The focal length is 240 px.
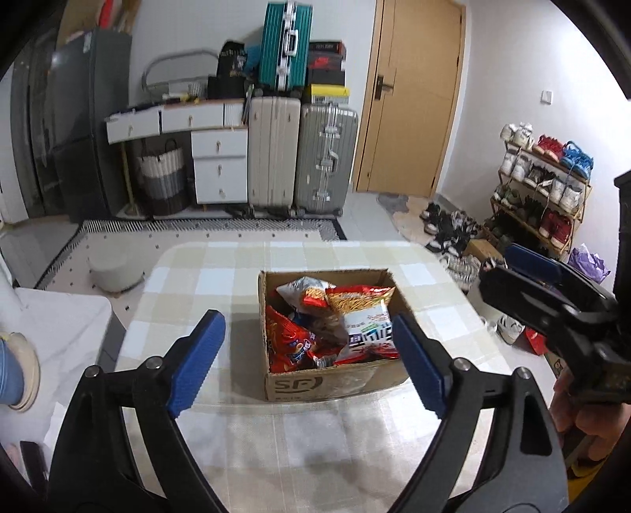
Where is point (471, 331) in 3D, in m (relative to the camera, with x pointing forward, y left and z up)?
(0.468, -0.390, -0.198)

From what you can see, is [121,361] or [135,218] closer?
[121,361]

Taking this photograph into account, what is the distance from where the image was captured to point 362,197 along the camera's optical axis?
234.8 centimetres

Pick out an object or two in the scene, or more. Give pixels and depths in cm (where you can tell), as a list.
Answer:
- red bag (292, 343): 33.6 cm
- shoe rack (544, 189)
- brown cardboard box (331, 385): 30.7 cm
- checked table (221, 284): 52.7 cm

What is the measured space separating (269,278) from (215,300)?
18.0 centimetres

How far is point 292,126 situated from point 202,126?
62.1 cm

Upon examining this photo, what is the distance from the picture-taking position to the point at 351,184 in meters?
2.370

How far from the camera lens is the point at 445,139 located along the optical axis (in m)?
2.180

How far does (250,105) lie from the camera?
4.401 ft

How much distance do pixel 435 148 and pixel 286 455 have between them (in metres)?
2.816

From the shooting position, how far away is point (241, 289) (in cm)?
52.5

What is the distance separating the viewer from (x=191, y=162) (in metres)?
1.686

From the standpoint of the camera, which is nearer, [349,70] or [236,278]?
[236,278]

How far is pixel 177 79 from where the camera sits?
135.2 centimetres

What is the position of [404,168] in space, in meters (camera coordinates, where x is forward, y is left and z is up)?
(2.330, -0.995, 0.865)

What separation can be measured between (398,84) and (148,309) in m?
2.484

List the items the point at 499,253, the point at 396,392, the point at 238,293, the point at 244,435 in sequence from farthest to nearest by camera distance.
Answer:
the point at 499,253, the point at 238,293, the point at 396,392, the point at 244,435

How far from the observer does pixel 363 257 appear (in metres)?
0.687
